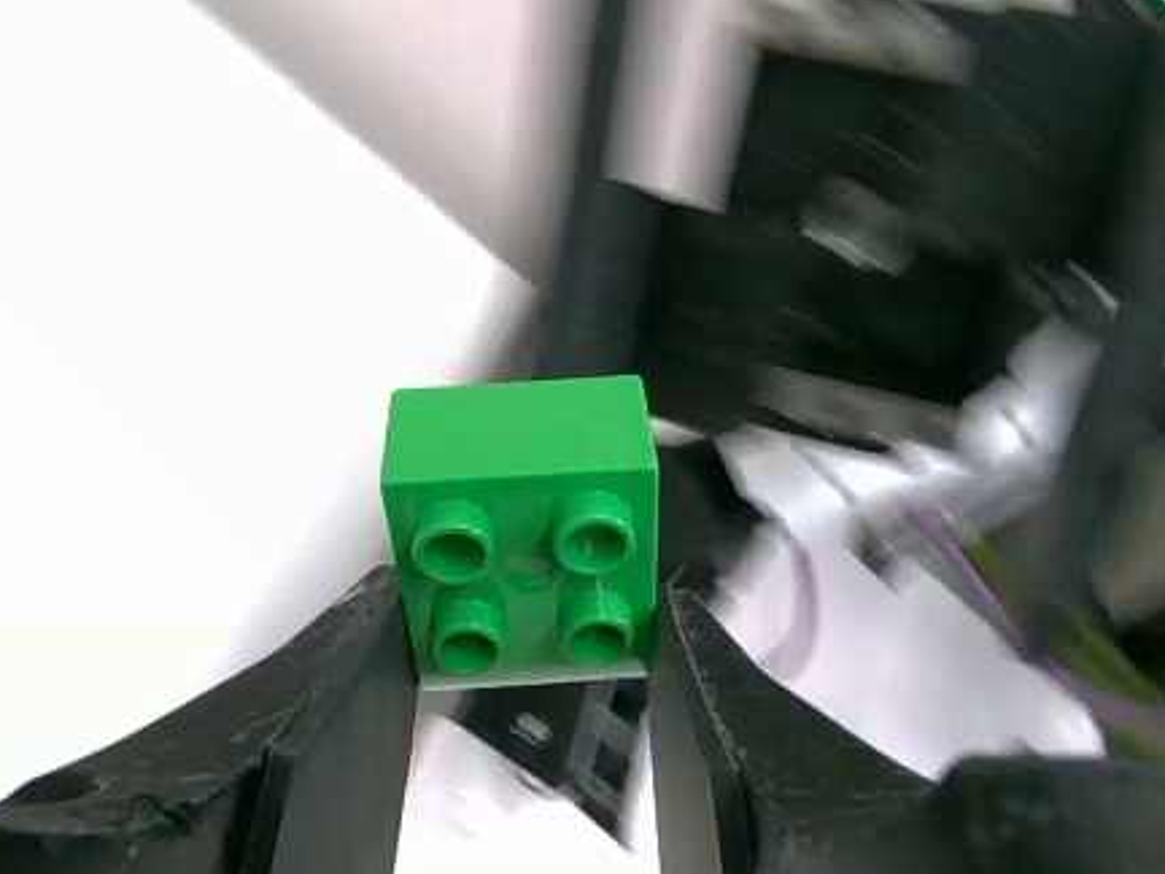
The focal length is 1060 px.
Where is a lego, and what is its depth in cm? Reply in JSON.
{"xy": [521, 535], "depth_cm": 13.2}
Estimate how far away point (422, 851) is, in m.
0.47
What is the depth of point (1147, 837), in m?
0.03
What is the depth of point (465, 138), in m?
0.76
